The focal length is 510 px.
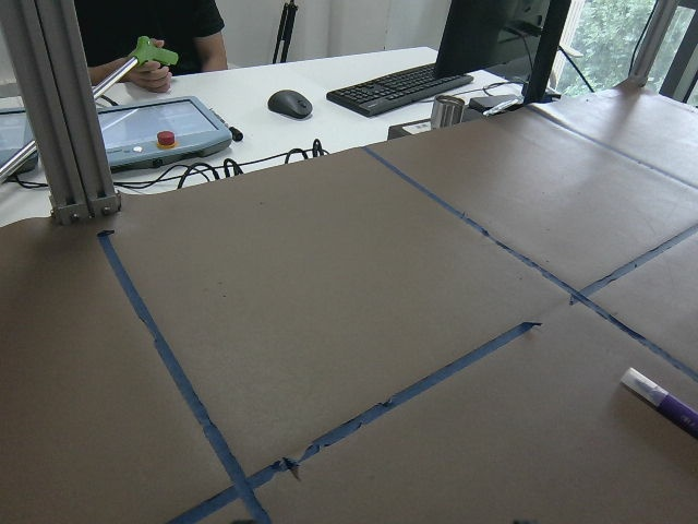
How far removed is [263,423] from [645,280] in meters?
0.461

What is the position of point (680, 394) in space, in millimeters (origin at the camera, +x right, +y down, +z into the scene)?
(296, 116, 452)

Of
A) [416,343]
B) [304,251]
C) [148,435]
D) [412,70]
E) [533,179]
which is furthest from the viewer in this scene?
[412,70]

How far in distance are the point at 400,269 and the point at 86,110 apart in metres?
0.362

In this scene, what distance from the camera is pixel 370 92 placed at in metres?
1.201

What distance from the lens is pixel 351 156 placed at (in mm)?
765

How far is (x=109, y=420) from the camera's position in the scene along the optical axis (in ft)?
1.255

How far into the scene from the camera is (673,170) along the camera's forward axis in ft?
2.720

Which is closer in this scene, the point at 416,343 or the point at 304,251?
the point at 416,343

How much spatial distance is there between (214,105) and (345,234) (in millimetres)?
668

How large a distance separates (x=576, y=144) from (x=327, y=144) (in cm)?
45.8

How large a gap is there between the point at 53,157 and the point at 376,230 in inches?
13.97

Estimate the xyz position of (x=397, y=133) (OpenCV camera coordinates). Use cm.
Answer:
(8.9, -24.5, 94.6)

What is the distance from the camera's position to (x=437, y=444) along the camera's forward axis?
1.284 ft

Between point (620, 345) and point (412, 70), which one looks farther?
point (412, 70)

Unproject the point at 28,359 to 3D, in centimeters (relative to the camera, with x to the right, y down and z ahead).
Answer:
(-26.7, 7.9, 42.1)

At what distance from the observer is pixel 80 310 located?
18.46 inches

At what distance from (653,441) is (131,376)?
1.410 ft

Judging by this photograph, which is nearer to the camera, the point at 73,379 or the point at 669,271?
the point at 73,379

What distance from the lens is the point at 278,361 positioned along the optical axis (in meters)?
0.442

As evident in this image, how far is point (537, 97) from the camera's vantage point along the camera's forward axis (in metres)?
1.114

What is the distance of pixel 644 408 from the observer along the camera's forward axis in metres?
0.436

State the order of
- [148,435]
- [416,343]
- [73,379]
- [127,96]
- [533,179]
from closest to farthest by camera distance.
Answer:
[148,435]
[73,379]
[416,343]
[533,179]
[127,96]
